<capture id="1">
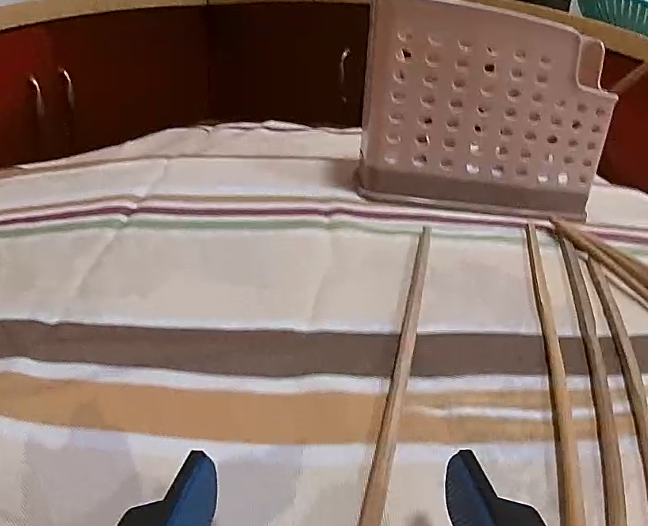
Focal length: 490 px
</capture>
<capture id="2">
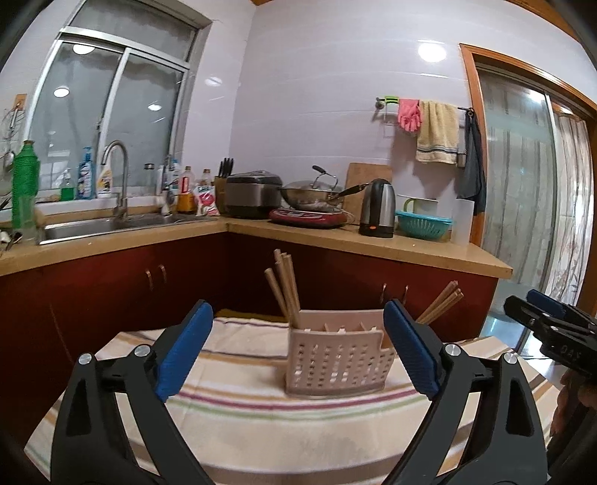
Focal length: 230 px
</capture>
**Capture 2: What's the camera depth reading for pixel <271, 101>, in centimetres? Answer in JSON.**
{"result_cm": 143.8}

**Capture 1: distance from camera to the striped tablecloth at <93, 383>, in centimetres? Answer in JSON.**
{"result_cm": 17.3}

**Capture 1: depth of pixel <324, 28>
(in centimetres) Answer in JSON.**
{"result_cm": 81.4}

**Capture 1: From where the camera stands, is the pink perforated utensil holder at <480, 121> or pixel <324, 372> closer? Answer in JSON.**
{"result": "pixel <324, 372>"}

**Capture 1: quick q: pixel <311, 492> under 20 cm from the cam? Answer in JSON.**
{"result": true}

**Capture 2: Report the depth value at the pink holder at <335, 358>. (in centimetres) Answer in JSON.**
{"result_cm": 30.6}

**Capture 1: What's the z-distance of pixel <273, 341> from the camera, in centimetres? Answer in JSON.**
{"result_cm": 20.2}

